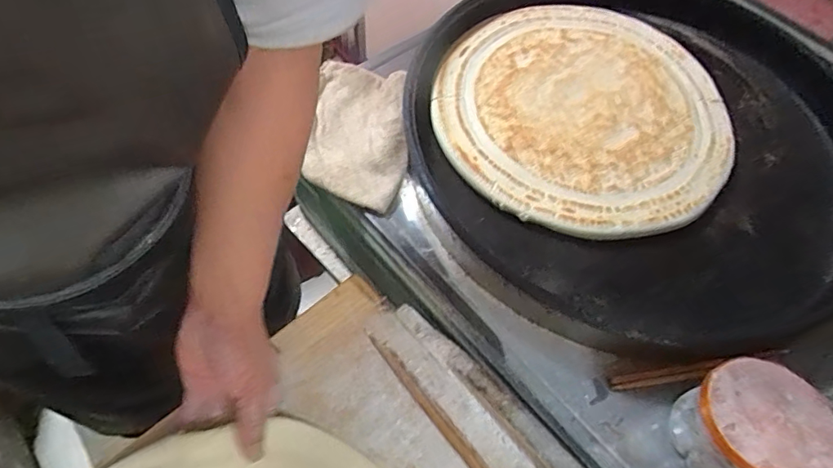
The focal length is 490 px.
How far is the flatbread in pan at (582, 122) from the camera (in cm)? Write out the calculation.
Endpoints: (431, 122), (732, 122)
Real size ≈ 38.5 cm
Apparent size = 732 − 431 = 301 px
Depth = focal length × real size ÷ apparent size = 490 × 38.5 ÷ 301 = 62.7 cm
